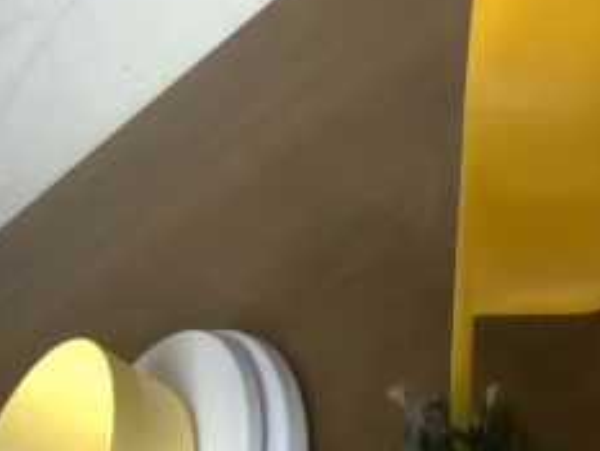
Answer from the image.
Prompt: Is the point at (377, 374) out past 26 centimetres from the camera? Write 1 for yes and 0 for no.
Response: 1

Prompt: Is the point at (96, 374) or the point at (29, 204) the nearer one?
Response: point at (96, 374)

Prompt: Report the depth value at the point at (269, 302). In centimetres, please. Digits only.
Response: 45.0

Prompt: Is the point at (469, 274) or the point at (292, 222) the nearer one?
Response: point at (469, 274)

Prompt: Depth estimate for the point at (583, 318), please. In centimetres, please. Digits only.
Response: 29.0

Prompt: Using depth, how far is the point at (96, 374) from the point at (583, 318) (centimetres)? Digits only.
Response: 21.1

